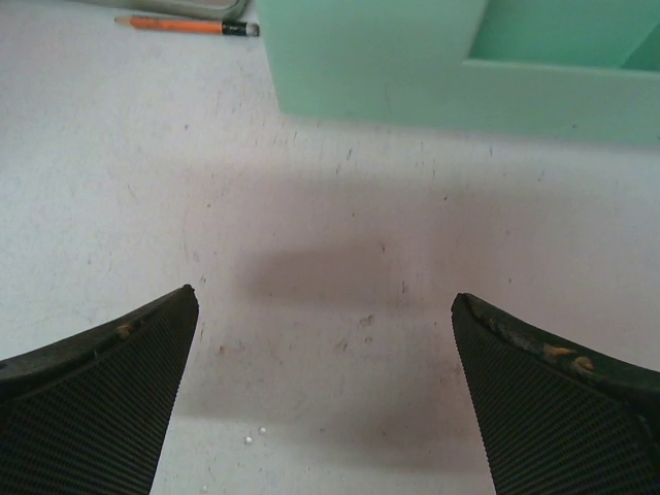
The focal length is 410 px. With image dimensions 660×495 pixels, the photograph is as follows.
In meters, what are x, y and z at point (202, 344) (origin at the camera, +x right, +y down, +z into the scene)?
(-0.054, 0.039, 0.173)

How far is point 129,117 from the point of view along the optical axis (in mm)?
215

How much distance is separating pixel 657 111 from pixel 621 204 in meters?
0.042

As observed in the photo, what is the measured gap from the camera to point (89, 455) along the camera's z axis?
0.081 m

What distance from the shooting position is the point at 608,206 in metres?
0.191

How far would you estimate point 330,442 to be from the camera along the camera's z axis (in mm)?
159

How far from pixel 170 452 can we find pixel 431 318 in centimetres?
11.9

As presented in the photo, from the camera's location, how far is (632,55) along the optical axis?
0.589 feet

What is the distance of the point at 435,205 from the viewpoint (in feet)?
0.633

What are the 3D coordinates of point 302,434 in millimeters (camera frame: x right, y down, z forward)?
(-10, 72, 160)

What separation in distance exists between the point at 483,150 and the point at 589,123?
47mm

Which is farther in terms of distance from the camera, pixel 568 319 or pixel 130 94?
pixel 130 94

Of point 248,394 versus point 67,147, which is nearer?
point 248,394

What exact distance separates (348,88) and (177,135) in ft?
0.301

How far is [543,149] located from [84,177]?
23.0cm

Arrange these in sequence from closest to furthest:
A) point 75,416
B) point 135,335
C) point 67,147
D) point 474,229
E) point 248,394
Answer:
point 75,416 < point 135,335 < point 248,394 < point 474,229 < point 67,147

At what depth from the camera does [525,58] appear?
18.2 cm

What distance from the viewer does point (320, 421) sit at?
0.162 meters

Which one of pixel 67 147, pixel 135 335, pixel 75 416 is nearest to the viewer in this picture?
pixel 75 416

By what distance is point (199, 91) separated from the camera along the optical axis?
0.219m

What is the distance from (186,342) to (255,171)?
3.87 inches

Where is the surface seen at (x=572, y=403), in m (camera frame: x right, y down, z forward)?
(0.044, 0.027, 0.072)

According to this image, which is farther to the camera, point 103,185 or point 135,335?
point 103,185
